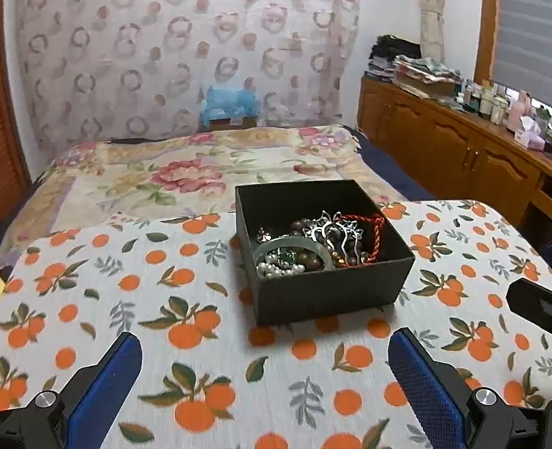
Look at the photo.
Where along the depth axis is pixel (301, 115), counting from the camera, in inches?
about 83.1 inches
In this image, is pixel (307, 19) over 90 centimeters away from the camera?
yep
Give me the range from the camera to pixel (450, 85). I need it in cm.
about 151.6 centimeters
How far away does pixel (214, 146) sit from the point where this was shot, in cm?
about 128.6 centimeters
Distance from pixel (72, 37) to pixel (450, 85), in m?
about 2.352 meters
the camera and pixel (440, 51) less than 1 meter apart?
nope
